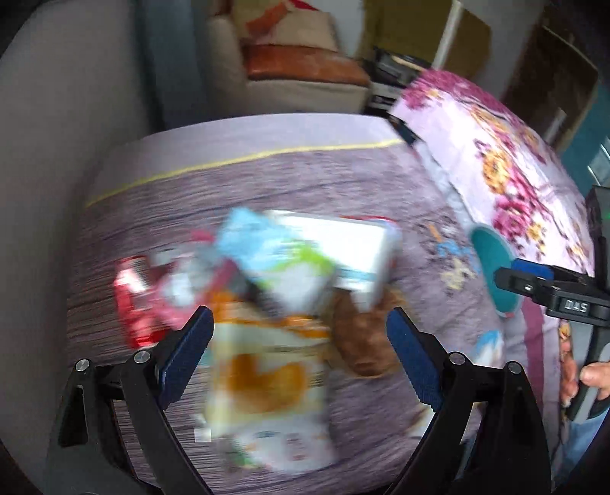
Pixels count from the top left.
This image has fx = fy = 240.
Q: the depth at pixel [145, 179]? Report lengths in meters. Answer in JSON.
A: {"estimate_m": 0.296}
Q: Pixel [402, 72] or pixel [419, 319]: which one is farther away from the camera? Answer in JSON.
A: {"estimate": "pixel [402, 72]"}
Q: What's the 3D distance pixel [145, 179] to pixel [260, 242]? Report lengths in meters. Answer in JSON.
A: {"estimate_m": 0.245}
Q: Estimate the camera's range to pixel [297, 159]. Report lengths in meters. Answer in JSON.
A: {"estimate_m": 0.350}
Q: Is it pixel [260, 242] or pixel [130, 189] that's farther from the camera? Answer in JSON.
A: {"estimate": "pixel [130, 189]"}
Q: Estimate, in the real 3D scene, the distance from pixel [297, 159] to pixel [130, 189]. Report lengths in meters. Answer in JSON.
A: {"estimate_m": 0.269}
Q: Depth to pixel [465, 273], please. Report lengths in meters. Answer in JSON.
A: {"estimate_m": 0.289}
